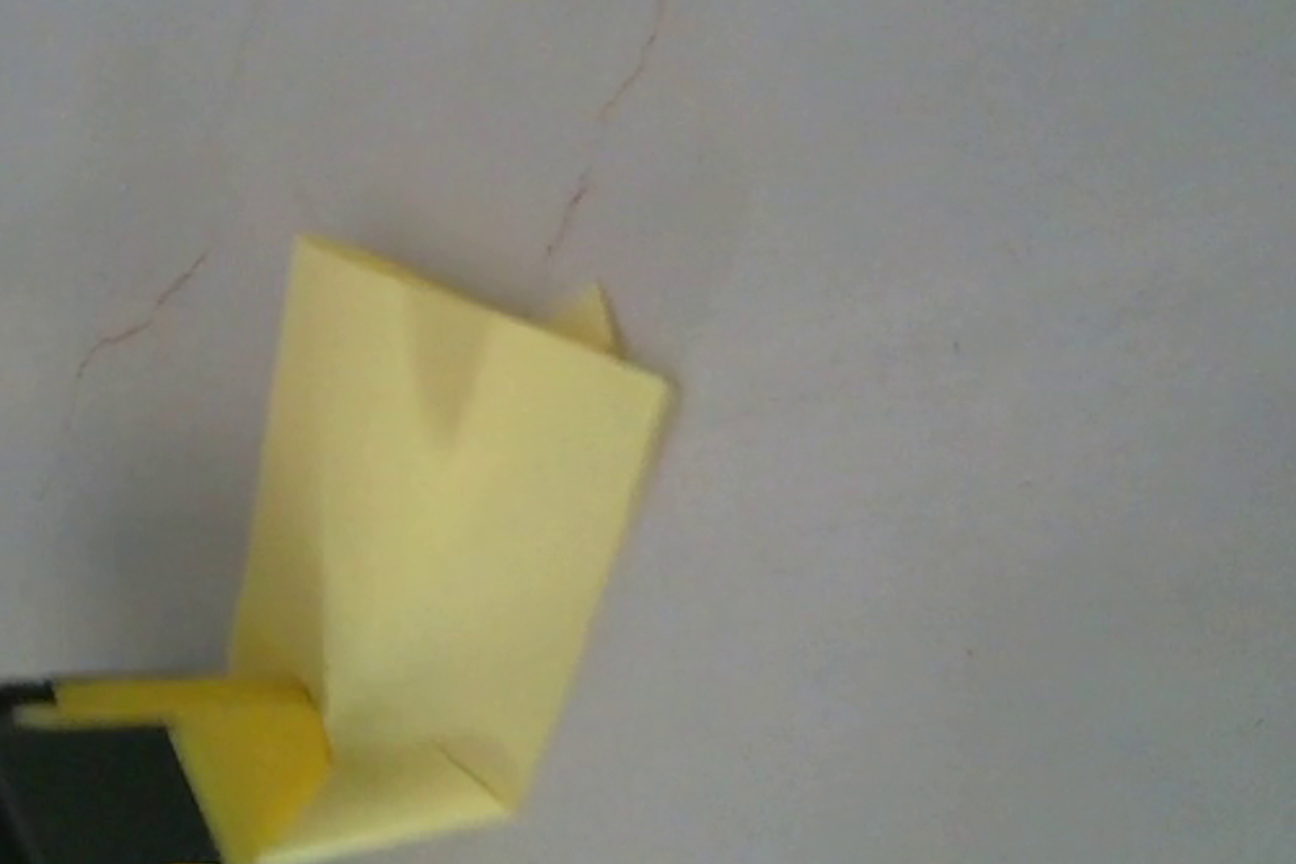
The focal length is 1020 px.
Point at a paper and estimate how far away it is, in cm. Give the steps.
Position in the image: (459, 453)
Edge pixels: (398, 842), (484, 309)
Span in pixels = sqrt((484 - 398)^2 + (842 - 309)^2) = 540 px
Actual span: about 12.7 cm
Depth = focal length * actual span / span in pixels = 1020 * 12.7 / 540 = 24.0 cm
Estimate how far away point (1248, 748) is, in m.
0.144
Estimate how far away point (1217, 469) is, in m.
0.144
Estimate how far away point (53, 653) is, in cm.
34.6
